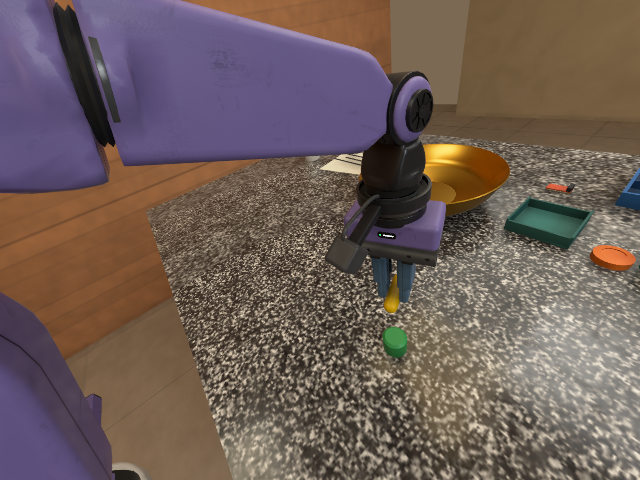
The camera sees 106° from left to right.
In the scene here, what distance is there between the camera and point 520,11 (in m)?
3.018

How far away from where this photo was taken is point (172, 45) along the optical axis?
3.59 inches

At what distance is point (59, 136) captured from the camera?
8.2 centimetres

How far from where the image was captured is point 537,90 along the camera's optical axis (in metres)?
3.259

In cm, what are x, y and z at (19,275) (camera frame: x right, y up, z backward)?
(-181.1, -21.4, -147.1)

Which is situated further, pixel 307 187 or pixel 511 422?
pixel 307 187

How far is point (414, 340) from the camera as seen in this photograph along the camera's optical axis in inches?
17.04

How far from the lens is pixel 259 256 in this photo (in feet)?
2.340

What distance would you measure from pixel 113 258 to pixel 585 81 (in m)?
5.171

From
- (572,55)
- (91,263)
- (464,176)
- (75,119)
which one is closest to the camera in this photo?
(75,119)

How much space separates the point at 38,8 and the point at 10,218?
2.088 meters

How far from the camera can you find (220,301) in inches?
23.82

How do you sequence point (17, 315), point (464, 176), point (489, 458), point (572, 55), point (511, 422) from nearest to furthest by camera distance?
1. point (17, 315)
2. point (489, 458)
3. point (511, 422)
4. point (464, 176)
5. point (572, 55)

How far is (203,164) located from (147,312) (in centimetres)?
129.3

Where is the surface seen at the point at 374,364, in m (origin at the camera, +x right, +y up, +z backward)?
(0.093, -0.212, -0.415)

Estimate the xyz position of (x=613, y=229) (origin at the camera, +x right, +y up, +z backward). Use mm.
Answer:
(637, 23, -529)

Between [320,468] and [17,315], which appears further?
[320,468]

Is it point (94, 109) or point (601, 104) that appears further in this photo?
point (601, 104)

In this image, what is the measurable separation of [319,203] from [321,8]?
6.427ft

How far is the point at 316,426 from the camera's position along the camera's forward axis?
0.364 m

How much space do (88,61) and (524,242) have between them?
28.30 inches

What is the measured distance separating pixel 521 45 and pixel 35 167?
4799 mm

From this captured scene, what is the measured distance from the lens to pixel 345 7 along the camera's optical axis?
2010 millimetres
